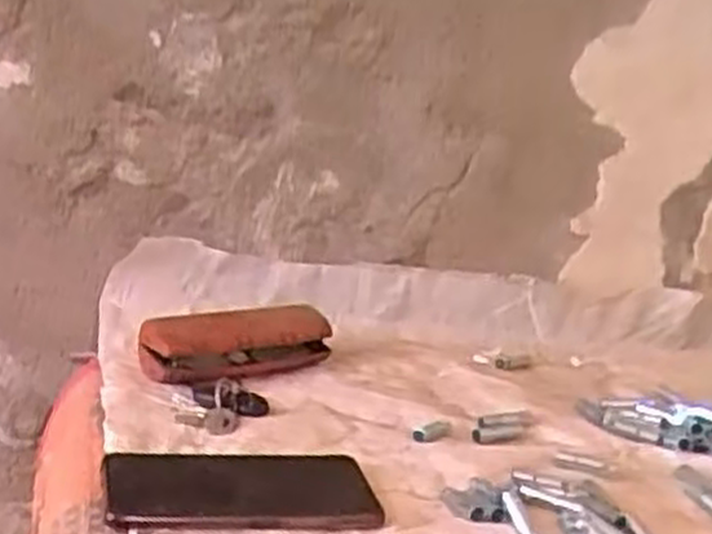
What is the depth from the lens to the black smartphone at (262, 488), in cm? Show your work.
Edges: (105, 491), (376, 495)
Real span parallel to the image plane ≈ 16.9 cm
Span in pixels = √((376 − 105)² + (495 − 491)²) = 271 px
Focal length ≈ 970 px
Depth = focal length × real span ÷ span in pixels = 970 × 16.9 ÷ 271 = 60.5 cm
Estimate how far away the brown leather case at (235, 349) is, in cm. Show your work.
Edges: (137, 352), (332, 332)
Real span parallel to the image plane ≈ 15.9 cm
Span in pixels = √((332 − 137)² + (352 − 332)²) = 196 px
Depth = focal length × real span ÷ span in pixels = 970 × 15.9 ÷ 196 = 78.7 cm
